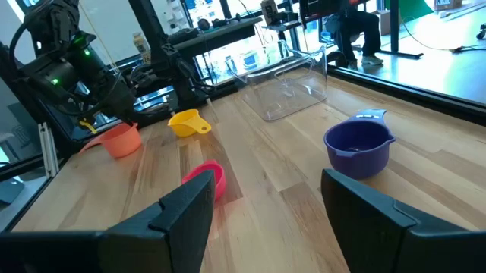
If the dark purple-blue measuring cup at column 358, row 139 stays put, does the red cup at column 120, row 139 need a nudge closer to the camera or farther from the camera to meet it?
Answer:
closer
The dark purple-blue measuring cup at column 358, row 139 is the target. Which way does the red cup at column 120, row 139 have to move in the image to reach it, right or left?
Answer:
right
Does the width of the dark purple-blue measuring cup at column 358, row 139 fall short of 3.9 centimetres? Yes or no?
Answer:
no
